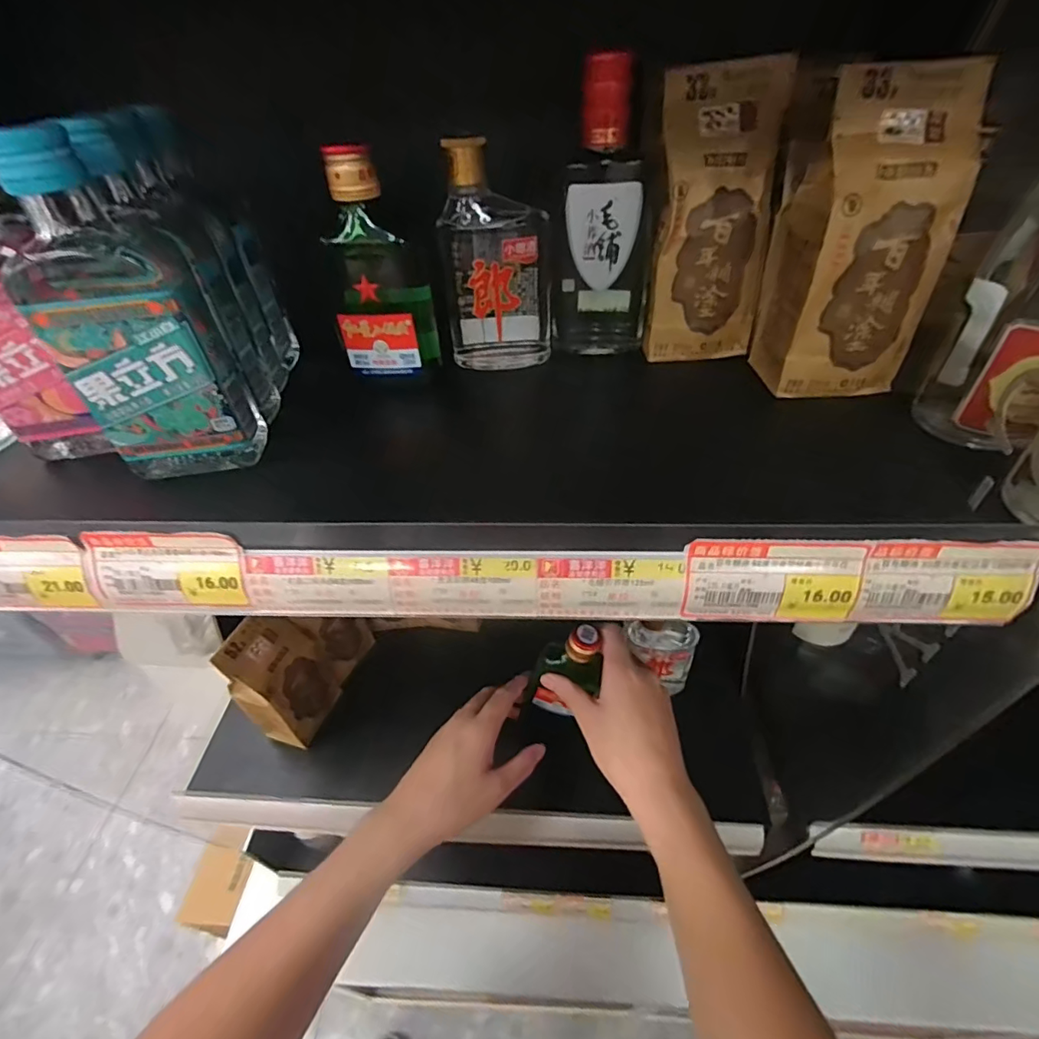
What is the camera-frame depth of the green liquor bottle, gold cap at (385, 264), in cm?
29.7
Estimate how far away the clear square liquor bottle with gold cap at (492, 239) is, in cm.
31.7
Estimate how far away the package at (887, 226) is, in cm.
27.1
